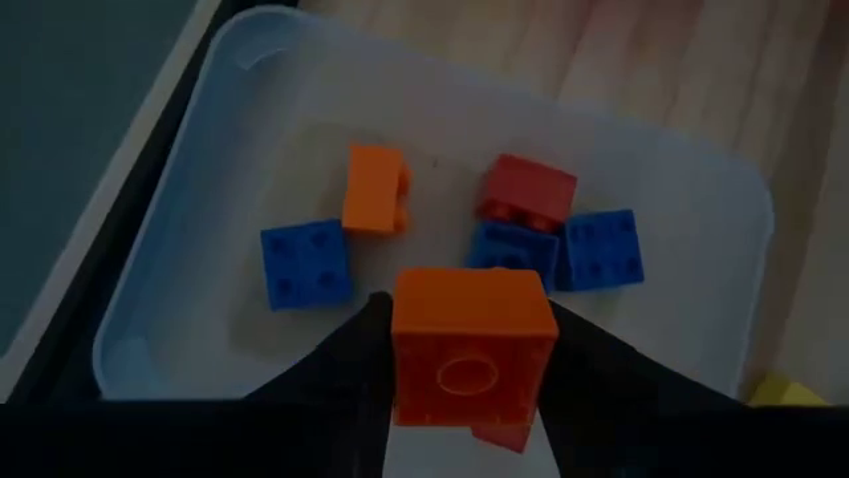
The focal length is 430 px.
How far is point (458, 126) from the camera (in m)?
0.198
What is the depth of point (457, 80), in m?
0.201
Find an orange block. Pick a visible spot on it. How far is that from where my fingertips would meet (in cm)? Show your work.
Where the fingertips would meet: at (467, 317), depth ≈ 11.0 cm
Orange block: at (467, 348), depth ≈ 8.0 cm
Ahead = object depth − fingertip depth = 8.0 − 11.0 = -3.0 cm
Right of the fingertips ≈ -0.3 cm
Down from the fingertips ≈ 0.1 cm
Distance = √(ahead² + right² + down²) = √((-3.0)² + (-0.3)² + 0.1²) = 3.0 cm
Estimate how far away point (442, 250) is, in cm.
19.1
